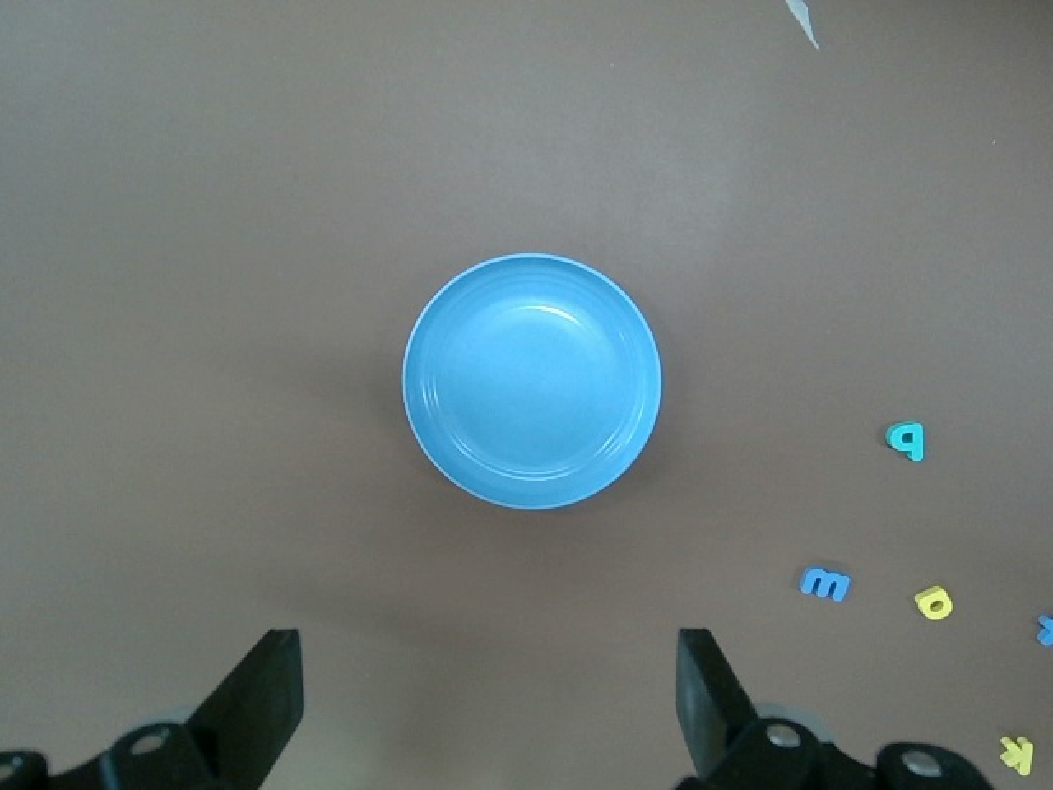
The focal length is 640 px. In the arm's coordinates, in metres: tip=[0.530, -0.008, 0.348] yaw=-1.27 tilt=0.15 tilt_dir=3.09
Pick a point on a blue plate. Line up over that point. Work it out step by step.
Blue plate: at (532, 369)
Going straight down, the gripper lands at: (541, 381)
Error right in the picture ~ -0.007 m
Error up in the picture ~ 0.009 m
Picture right, in the arm's axes = (cos(yaw), sin(yaw)) = (cos(-1.27), sin(-1.27)) = (0.296, -0.955)
Picture up, in the arm's axes = (-sin(yaw), cos(yaw)) = (0.955, 0.296)
Move = error right * picture right + error up * picture up = -0.007 * (0.296, -0.955) + 0.009 * (0.955, 0.296) = (0.007, 0.009) m
Target = tip + move = (0.530, -0.008) + (0.007, 0.009) = (0.537, 0.001) m
Distance to move = sqrt(0.007**2 + 0.009**2) = 0.011 m
Lined up before the move (within 0.02 m)? 0.011 < 0.02, so yes
